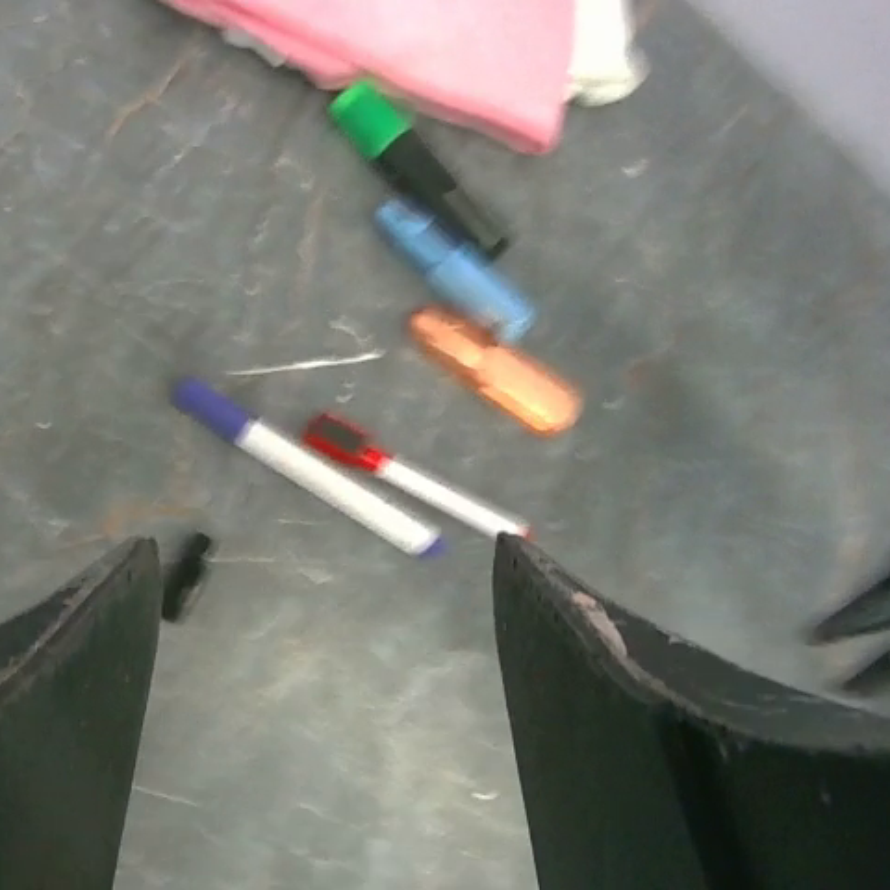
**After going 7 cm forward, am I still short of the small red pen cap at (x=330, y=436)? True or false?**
True

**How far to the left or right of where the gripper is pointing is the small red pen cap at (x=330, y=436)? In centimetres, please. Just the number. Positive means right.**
0.1

